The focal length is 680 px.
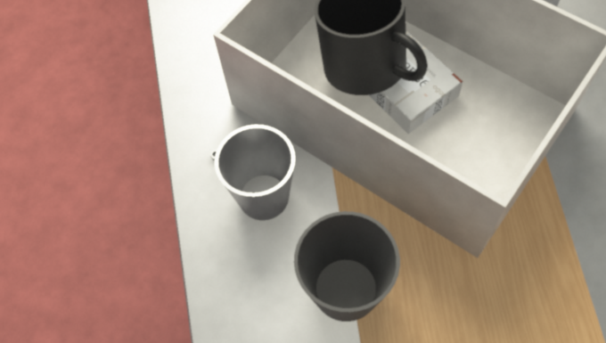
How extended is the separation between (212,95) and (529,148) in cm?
33.5

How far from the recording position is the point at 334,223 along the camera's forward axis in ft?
1.938

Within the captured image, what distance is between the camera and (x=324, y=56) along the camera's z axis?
0.670 metres

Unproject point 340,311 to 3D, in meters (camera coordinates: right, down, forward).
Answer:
(0.030, 0.111, 0.544)

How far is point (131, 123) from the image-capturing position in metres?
1.797

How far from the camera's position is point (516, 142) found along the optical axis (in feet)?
2.278

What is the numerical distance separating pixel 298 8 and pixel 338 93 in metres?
0.102

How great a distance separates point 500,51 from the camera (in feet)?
2.326

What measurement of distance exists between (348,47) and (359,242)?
0.179m

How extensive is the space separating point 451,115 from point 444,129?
19 millimetres

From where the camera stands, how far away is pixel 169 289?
158.9 cm

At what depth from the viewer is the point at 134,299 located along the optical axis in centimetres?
158.1

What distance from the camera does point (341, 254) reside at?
637 mm

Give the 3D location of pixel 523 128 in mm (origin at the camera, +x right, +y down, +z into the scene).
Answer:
(225, -44, 701)

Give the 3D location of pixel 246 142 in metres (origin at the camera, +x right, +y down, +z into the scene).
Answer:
(-0.053, -0.027, 0.643)

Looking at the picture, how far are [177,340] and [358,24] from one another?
3.395 feet

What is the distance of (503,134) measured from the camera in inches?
27.51
